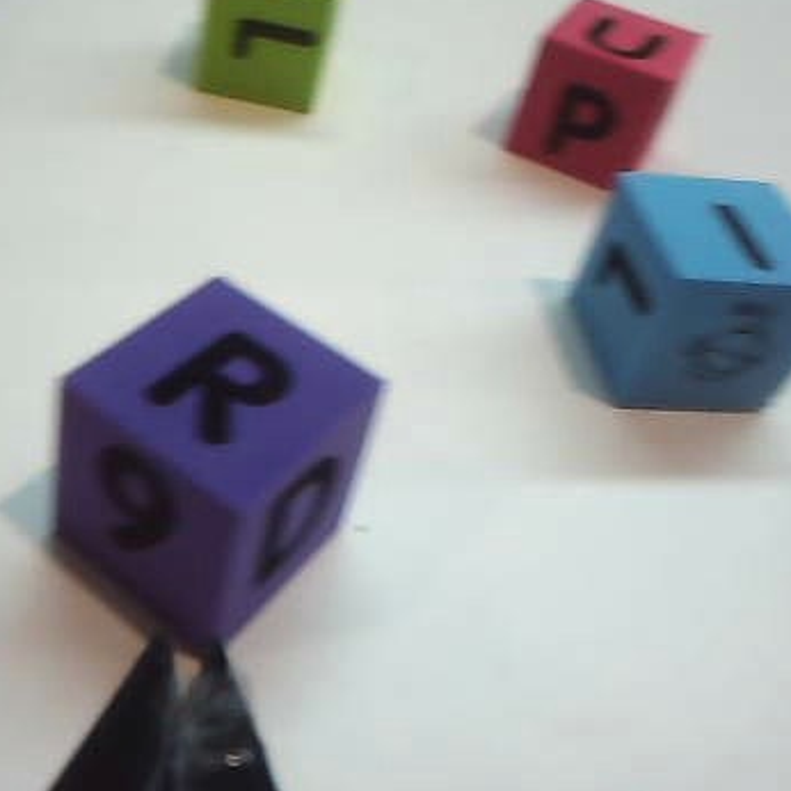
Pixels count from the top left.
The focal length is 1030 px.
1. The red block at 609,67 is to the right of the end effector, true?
yes
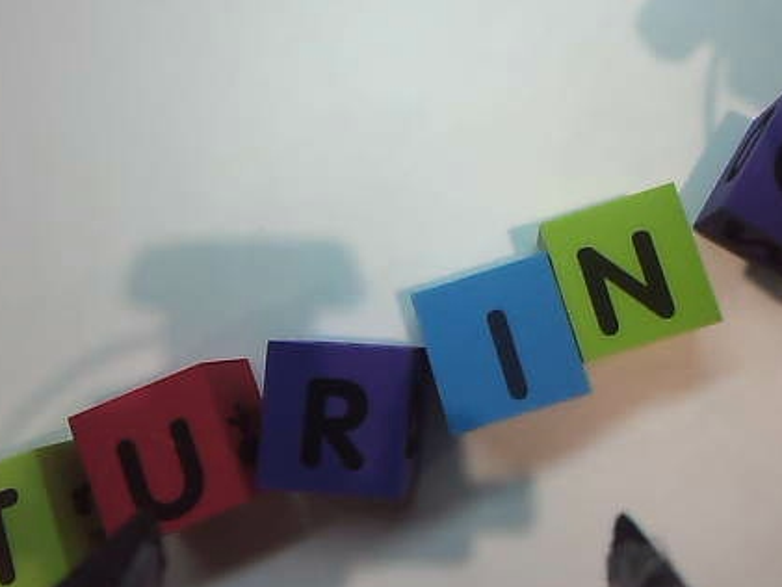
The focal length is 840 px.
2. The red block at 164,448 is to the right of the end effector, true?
no
